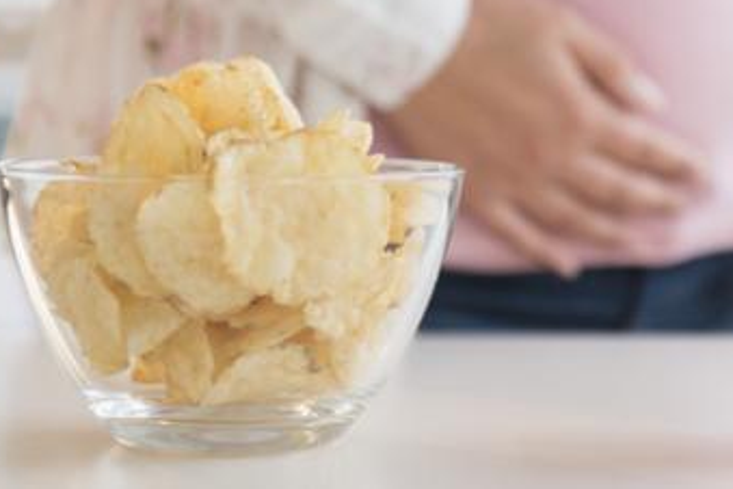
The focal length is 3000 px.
(1) teleop here, will the bowl of potato chips at (230, 262) fit between the pads at 61 mm open? True or false?
Solution: False
(2) How far would I have to move to get from the glass bowl at (238, 412) to the glass bowl rim at (96, 178) in a straight line?
Solution: Looks like 84 mm.
(3) Estimate the distance between the camera and the bowl of potato chips at (230, 262).
Solution: About 833 mm from the camera.
